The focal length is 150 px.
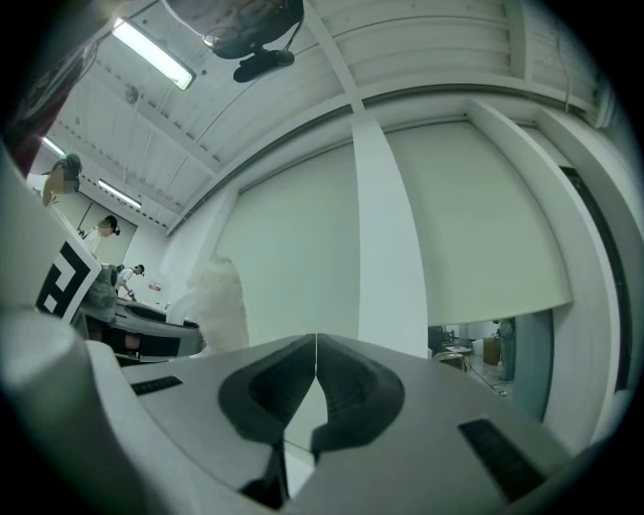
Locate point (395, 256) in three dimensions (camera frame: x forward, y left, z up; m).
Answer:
(0.461, -0.247, 0.011)

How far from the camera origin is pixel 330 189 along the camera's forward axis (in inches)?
38.57

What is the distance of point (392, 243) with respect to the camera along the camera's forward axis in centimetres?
48.3

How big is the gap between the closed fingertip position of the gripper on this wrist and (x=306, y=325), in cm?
63.4

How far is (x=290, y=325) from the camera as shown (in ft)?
2.363

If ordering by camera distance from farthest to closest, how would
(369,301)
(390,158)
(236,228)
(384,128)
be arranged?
1. (236,228)
2. (384,128)
3. (390,158)
4. (369,301)

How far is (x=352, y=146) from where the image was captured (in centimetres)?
108.7

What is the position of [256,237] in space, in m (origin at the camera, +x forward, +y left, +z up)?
(1.159, 0.507, 0.181)

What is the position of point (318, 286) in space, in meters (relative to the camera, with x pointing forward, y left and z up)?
(0.737, 0.005, -0.126)

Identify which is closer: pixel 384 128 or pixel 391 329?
pixel 391 329

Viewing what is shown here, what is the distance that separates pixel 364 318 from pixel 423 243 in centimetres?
41.1

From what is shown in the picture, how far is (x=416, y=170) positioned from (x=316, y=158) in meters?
0.901

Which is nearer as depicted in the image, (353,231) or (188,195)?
(353,231)

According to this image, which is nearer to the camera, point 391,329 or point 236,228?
point 391,329

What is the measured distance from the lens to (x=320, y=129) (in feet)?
3.517

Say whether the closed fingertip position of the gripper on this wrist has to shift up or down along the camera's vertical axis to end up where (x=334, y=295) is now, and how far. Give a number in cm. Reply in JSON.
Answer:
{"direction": "down", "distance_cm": 10.6}

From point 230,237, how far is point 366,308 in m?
1.452

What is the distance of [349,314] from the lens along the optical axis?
0.615 meters

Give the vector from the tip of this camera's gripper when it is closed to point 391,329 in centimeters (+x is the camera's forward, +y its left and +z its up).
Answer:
(27.8, -21.2, -14.2)

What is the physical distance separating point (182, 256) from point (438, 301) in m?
2.407

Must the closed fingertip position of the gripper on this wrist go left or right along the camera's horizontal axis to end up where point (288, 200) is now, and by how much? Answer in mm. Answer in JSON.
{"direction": "left", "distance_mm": 242}

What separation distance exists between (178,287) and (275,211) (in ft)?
4.450

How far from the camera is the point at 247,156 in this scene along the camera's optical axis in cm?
141.3

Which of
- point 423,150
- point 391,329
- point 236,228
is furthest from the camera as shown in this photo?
point 236,228

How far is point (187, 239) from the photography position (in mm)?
1678

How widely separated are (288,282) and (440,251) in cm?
74.8

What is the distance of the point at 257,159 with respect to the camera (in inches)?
56.51
